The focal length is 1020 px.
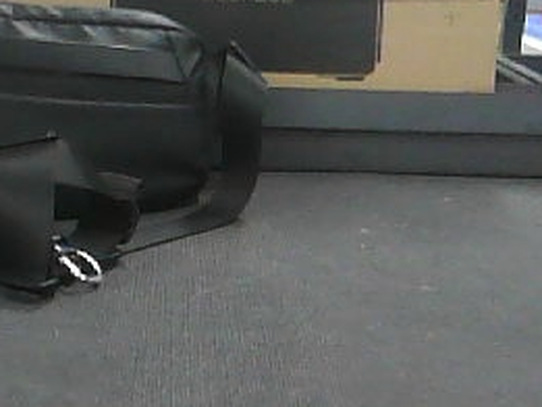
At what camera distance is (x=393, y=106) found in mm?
889

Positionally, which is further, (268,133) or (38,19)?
(268,133)

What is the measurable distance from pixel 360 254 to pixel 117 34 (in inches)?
9.49

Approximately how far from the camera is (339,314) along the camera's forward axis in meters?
0.601

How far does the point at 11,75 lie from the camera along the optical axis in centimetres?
71.9

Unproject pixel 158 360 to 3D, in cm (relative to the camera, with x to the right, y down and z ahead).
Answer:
(-5.8, 8.2, 53.2)

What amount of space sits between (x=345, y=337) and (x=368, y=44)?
38.9 cm

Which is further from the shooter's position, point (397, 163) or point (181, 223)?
point (397, 163)

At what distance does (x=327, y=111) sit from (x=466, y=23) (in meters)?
0.144

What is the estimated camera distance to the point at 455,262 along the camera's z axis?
0.702 metres

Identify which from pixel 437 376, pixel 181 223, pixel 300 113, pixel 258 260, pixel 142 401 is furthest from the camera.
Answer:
pixel 300 113

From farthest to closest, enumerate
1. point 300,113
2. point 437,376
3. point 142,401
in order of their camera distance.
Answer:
point 300,113 > point 437,376 > point 142,401

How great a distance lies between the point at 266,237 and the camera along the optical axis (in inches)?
28.80

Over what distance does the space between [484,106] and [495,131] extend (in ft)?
0.079

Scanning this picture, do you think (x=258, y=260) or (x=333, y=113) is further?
(x=333, y=113)

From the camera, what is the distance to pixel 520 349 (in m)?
0.570

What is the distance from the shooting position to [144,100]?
0.748 meters

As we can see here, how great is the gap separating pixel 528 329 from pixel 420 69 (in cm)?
36.1

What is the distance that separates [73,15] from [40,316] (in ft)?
0.894

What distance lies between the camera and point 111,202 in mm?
669

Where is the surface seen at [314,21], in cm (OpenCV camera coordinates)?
(3.7, -15.6, 88.6)

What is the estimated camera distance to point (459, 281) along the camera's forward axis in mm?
667

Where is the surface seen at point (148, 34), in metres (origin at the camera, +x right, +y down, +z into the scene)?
(-0.092, -0.126, 0.762)
